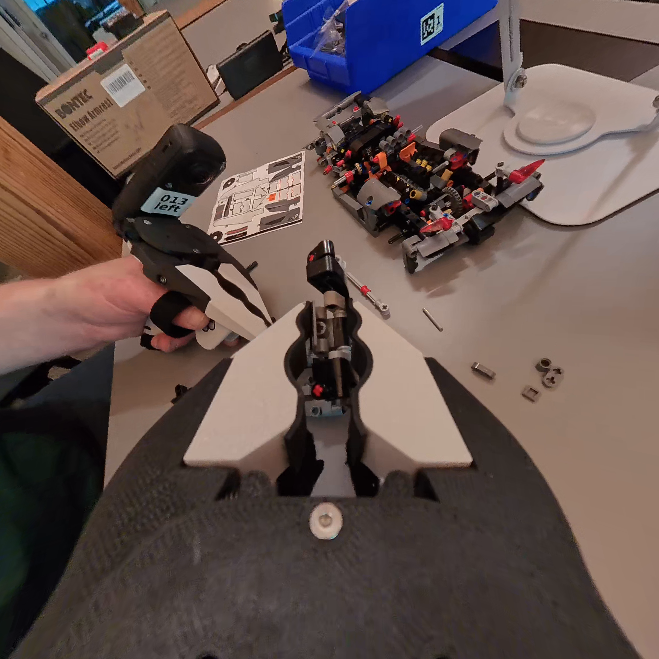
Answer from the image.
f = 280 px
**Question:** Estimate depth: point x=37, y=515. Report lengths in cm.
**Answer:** 23.2cm from the camera.

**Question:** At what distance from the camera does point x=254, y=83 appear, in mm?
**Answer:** Roughly 585mm.

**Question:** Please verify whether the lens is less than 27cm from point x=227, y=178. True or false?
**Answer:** false

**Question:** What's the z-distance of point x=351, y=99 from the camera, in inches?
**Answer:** Estimated at 13.3in.

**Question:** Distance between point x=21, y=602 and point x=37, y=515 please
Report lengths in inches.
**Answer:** It's about 2.3in.

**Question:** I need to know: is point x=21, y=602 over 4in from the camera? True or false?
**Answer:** true

